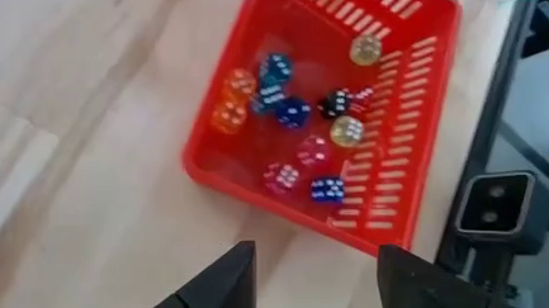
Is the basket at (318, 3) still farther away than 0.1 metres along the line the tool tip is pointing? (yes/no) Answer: yes
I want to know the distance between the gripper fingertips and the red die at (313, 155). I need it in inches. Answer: 4.8
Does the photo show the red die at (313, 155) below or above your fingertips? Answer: above
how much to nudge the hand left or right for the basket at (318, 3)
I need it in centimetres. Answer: right: 1.4
